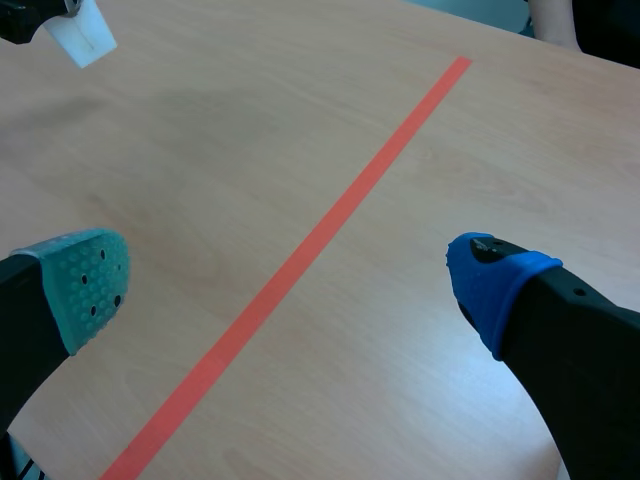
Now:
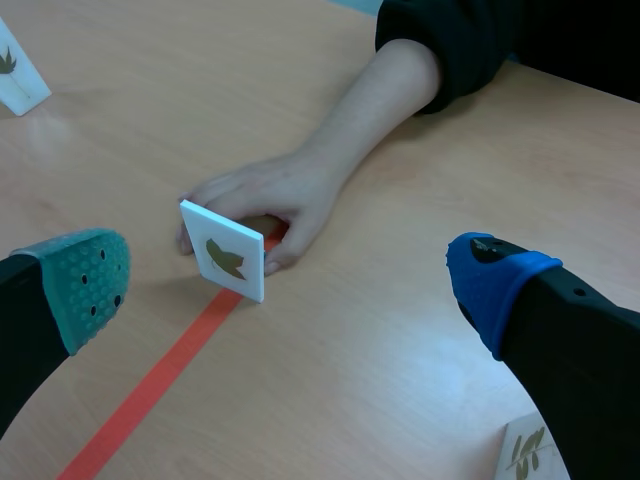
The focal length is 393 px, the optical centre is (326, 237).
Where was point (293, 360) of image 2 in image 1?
[340, 356]
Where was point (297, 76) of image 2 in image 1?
[338, 68]
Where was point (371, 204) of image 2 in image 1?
[417, 197]
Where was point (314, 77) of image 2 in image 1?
[355, 68]
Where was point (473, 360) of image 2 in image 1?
hidden
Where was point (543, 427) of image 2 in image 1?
hidden
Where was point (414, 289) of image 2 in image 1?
hidden
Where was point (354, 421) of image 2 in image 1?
[403, 420]
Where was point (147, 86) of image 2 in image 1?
[189, 81]
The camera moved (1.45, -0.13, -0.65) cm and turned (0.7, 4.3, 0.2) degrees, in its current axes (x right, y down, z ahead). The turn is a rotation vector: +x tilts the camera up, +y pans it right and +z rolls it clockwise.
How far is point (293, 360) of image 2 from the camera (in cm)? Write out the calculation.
Same point in image 1: (340, 356)
Lens distortion: small
Corrected for the turn = (340, 356) rotated by (-0.7, -4.3, -0.2) degrees = (311, 361)
Disparity in x = 311 - 293 = 18 px
Pixels from centre = 311 - 326 = -15 px
Depth = (focal length * move right - pixels from centre * move ahead) / disparity = (393 * 1.45 - (-15) * (-0.65)) / 18 = (569.85 - 9.75) / 18 = 560.1 / 18 = 31.1 cm
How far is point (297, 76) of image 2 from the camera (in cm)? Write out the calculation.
Same point in image 1: (338, 68)
Lens distortion: small
Corrected for the turn = (338, 68) rotated by (-0.7, -4.3, -0.2) degrees = (308, 74)
Disparity in x = 308 - 297 = 11 px
Pixels from centre = 308 - 326 = -18 px
Depth = (focal length * move right - pixels from centre * move ahead) / disparity = (393 * 1.45 - (-18) * (-0.65)) / 11 = (569.85 - 11.7) / 11 = 558.15 / 11 = 50.7 cm
